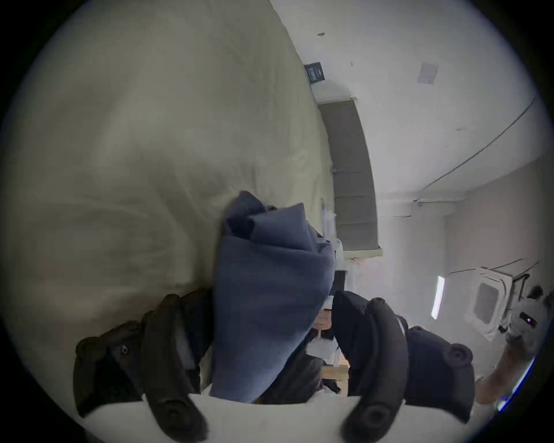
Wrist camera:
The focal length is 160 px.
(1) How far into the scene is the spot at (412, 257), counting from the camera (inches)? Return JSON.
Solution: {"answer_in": 134.4}
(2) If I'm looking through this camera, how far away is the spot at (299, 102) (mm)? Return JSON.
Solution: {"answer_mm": 371}
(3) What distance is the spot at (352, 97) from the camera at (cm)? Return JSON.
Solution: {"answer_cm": 95.8}
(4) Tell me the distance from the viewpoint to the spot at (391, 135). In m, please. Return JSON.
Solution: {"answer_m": 1.435}
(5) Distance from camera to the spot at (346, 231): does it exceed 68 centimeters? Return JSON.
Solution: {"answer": true}
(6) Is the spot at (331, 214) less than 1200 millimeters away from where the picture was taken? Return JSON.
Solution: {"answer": true}
